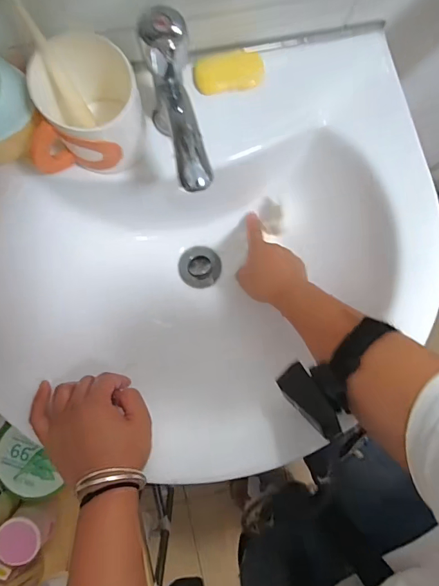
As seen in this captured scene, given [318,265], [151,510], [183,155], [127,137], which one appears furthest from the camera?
[151,510]

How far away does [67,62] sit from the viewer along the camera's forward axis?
33.6 cm

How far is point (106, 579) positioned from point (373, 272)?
1.271 ft

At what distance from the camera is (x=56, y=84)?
0.339m

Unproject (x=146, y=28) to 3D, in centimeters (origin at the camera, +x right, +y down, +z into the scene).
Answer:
(-5.5, -20.0, 29.9)

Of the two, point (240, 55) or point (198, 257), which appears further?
point (198, 257)

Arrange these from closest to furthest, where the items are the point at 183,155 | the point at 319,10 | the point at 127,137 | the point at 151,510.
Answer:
1. the point at 183,155
2. the point at 127,137
3. the point at 319,10
4. the point at 151,510

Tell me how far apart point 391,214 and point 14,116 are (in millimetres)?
383

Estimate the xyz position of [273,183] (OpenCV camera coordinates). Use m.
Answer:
(0.071, -0.144, 0.519)

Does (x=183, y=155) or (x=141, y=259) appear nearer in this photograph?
(x=183, y=155)

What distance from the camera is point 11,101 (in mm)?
334

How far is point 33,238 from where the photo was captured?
442 mm

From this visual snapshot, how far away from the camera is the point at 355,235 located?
46.9 cm

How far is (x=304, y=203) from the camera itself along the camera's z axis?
0.503 meters

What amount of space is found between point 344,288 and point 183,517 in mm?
929

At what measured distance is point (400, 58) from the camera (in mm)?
494

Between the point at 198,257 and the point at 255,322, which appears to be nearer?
the point at 255,322

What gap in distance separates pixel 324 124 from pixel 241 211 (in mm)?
155

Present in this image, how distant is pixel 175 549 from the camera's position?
3.488 ft

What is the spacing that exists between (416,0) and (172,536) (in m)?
1.225

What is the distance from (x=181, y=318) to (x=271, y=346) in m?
0.160

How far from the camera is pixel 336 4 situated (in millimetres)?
410

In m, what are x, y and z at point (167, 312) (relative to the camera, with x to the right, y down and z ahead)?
(-0.072, 0.027, 0.547)
